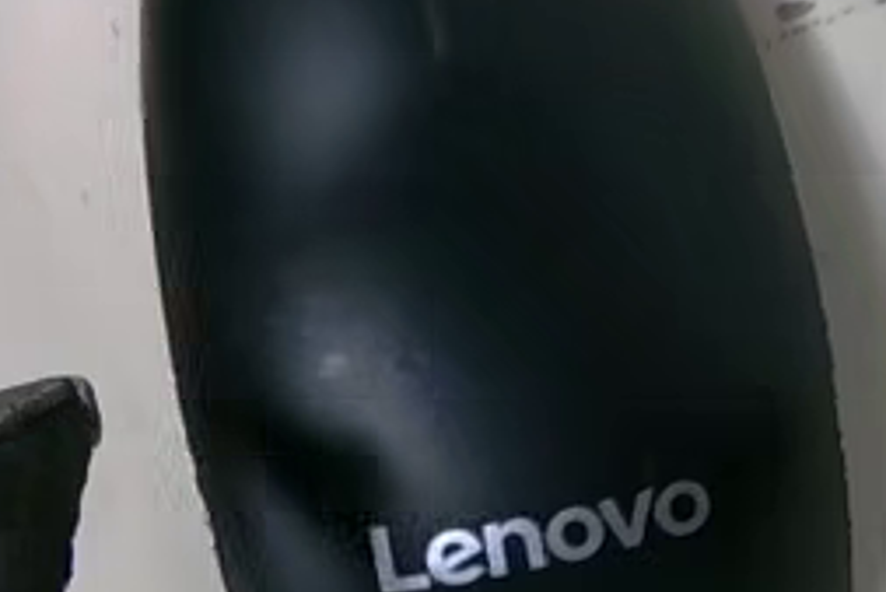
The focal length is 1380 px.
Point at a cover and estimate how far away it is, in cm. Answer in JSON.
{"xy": [492, 292], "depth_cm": 11.7}
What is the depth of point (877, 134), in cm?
14.7
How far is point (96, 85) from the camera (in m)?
0.158
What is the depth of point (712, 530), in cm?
11.3
